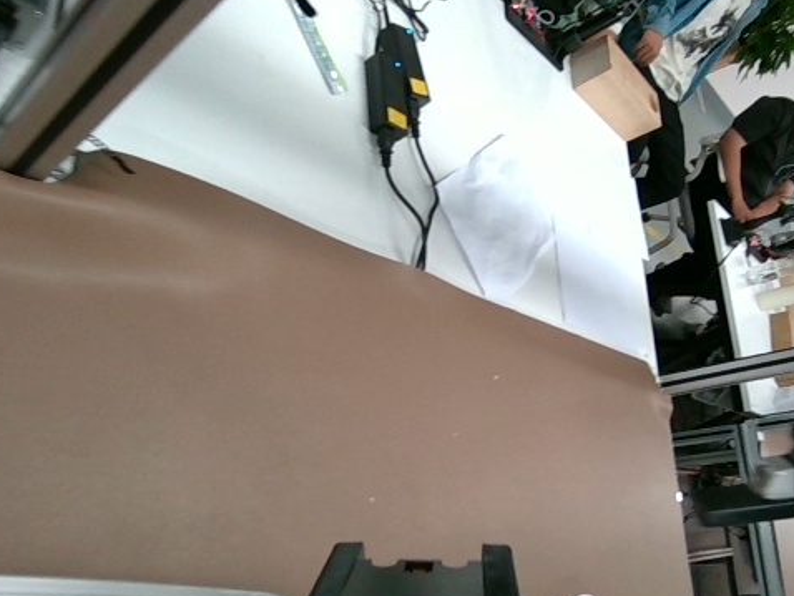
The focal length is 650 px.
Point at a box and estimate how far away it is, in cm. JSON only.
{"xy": [608, 80], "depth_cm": 135.5}
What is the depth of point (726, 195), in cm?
214.3
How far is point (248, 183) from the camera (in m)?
0.651
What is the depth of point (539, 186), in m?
1.135
